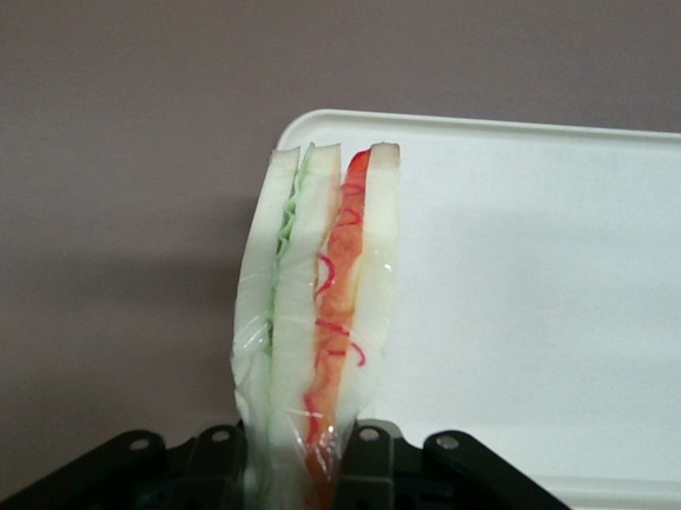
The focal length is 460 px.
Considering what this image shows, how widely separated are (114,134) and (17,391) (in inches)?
7.54

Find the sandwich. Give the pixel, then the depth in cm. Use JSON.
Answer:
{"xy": [313, 339], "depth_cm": 13.2}

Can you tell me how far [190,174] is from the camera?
0.310m

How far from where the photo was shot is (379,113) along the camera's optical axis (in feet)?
0.992

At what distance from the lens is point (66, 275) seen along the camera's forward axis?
12.32 inches

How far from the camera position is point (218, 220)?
0.312 m

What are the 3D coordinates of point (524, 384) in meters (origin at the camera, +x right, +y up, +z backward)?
(0.131, -0.092, -0.323)

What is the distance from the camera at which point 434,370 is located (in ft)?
1.050

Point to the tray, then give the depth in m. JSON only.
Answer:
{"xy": [549, 316], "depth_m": 0.319}

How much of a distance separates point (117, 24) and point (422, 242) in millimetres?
252

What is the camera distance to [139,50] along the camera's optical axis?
30.4 cm

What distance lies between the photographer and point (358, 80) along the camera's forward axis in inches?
12.10

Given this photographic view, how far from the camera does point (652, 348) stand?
12.74 inches

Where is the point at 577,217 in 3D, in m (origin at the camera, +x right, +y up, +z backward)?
(0.165, 0.026, -0.315)

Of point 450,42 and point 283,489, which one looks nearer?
point 283,489

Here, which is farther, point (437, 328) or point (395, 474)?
point (437, 328)

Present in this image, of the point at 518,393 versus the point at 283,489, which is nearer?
the point at 283,489

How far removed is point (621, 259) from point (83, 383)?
1.269 feet

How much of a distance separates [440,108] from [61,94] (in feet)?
0.837
